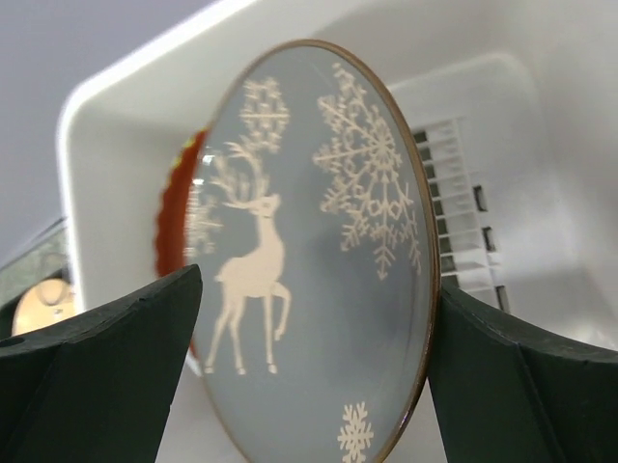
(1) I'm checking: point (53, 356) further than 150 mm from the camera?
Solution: no
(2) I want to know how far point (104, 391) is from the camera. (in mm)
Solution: 84
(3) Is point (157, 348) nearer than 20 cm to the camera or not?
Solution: yes
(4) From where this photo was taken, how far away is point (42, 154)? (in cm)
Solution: 39.3
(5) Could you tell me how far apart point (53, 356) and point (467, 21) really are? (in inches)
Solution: 10.7
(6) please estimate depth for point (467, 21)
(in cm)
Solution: 23.8
